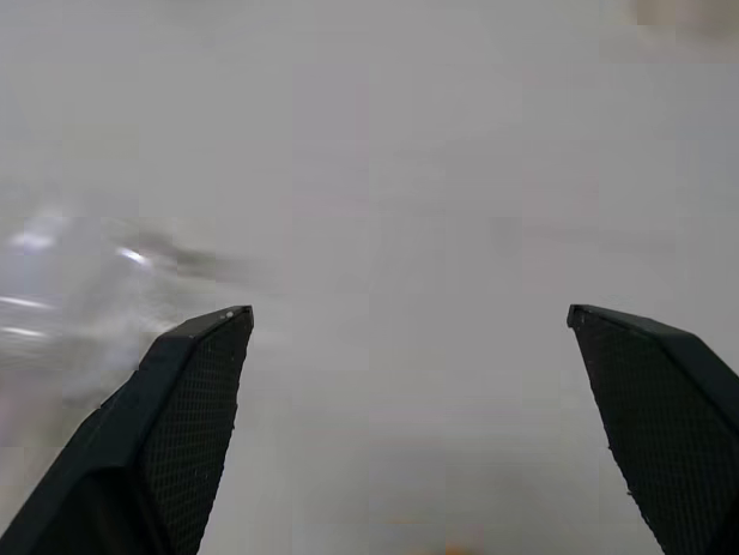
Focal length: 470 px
Taking depth into account, the spot at column 721, row 477 and the spot at column 68, row 457 are 83 mm apart.
The camera's distance to the spot at column 606, row 405 comes out to 91 mm.
The camera is separated from the spot at column 248, row 324 by 99 mm.
The depth of the spot at column 185, row 481 is 68 mm.
The camera's distance to the spot at column 721, row 477 comes out to 61 mm.
The estimated depth of the spot at column 734, row 392 from the camera is 64 mm.
